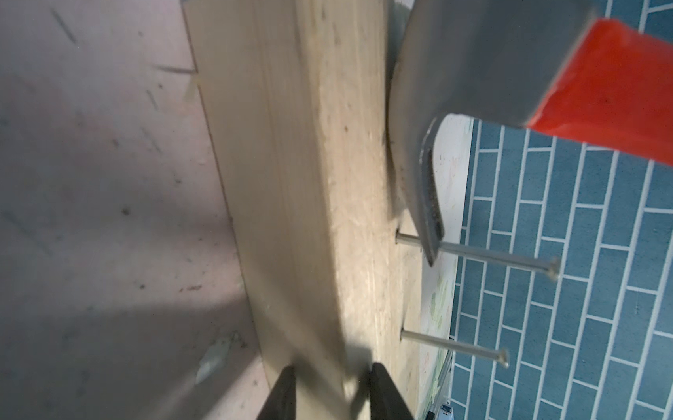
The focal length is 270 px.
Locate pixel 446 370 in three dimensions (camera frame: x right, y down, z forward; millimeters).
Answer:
(243, 333, 584)

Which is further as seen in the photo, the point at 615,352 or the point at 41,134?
the point at 615,352

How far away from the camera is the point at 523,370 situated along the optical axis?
558 millimetres

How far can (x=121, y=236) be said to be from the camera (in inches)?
2.39

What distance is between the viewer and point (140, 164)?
0.206ft

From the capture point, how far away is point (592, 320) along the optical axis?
1.599 feet

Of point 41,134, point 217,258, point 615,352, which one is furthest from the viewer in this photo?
point 615,352

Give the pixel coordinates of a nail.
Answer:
(491,256)

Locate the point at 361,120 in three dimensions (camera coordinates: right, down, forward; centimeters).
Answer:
(0.6, -2.1, 6.9)

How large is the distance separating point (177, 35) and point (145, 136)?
1.00 inches

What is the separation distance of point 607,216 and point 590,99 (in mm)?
567

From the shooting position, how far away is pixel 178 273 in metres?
0.072

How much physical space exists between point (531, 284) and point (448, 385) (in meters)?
0.302

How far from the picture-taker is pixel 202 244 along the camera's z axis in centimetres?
7.7

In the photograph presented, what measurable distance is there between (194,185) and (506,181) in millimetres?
602

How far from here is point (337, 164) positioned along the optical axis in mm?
62

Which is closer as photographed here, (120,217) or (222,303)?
(120,217)

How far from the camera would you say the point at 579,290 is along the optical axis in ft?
1.621
